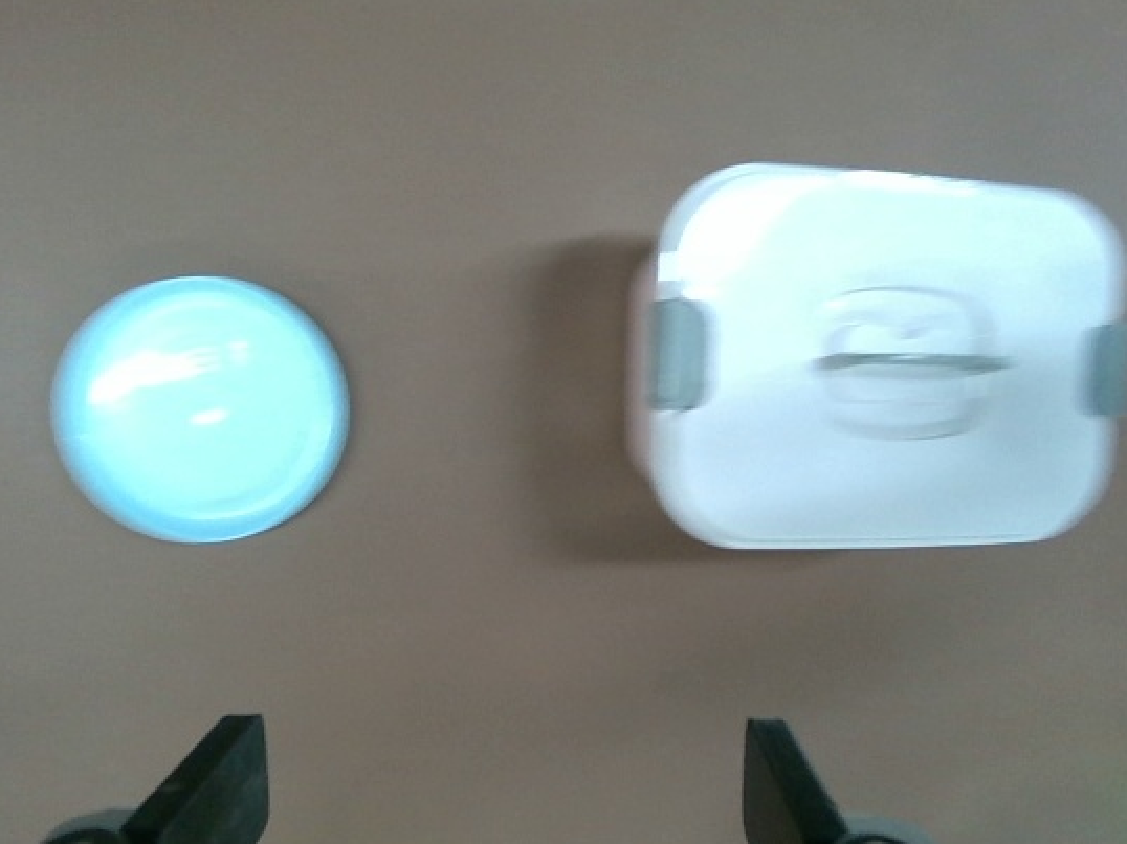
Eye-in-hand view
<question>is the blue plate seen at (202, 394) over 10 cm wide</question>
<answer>Yes.</answer>
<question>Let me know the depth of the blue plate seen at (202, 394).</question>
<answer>The photo places the blue plate seen at (202, 394) at a depth of 57.2 cm.</answer>
